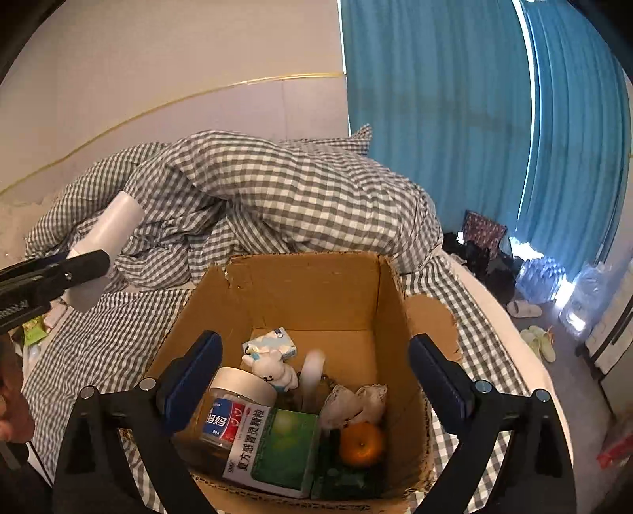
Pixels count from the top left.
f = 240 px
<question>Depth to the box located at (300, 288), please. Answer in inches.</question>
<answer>14.1 in</answer>
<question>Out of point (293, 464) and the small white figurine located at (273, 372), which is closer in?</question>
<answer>Point (293, 464)</answer>
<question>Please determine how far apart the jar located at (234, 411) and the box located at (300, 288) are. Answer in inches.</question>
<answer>7.8 in</answer>
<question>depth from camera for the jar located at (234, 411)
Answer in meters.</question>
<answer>0.232 m</answer>
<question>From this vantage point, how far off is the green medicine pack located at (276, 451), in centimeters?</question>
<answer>17.8 cm</answer>
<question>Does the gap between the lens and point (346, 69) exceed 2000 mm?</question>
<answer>No</answer>
